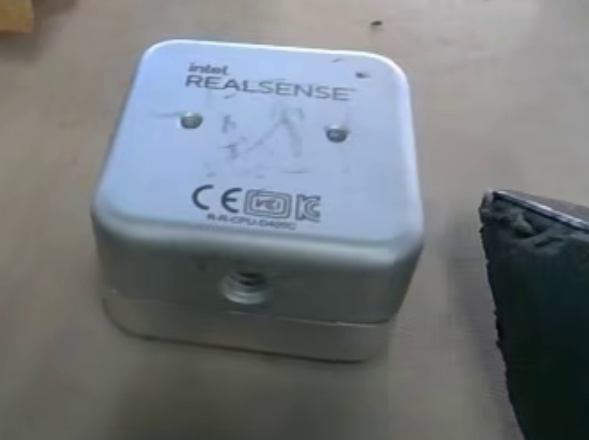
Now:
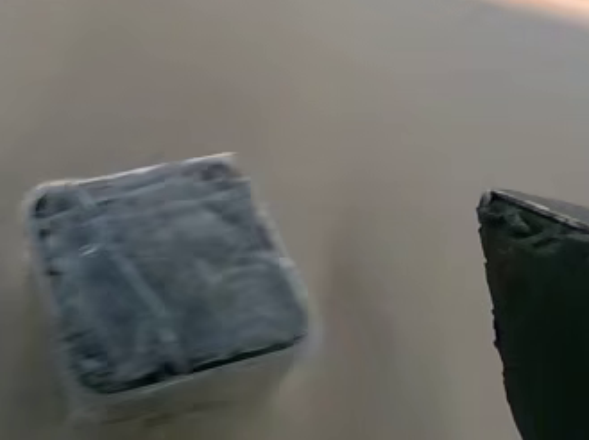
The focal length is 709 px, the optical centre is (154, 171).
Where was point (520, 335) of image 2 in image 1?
on the gripper
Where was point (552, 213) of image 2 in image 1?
on the gripper
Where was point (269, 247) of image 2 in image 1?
moved
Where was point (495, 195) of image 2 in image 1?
on the gripper
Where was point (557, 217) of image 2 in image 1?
on the gripper
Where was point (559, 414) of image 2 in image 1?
on the gripper
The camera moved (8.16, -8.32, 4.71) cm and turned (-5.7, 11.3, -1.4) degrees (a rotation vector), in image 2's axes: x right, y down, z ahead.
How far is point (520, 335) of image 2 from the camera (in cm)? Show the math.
Same point in image 1: it moves with the camera, so can't triangulate
Depth by eye ~ 8.6 cm
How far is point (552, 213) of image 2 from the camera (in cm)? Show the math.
Same point in image 1: it moves with the camera, so can't triangulate
Depth by eye ~ 8.2 cm
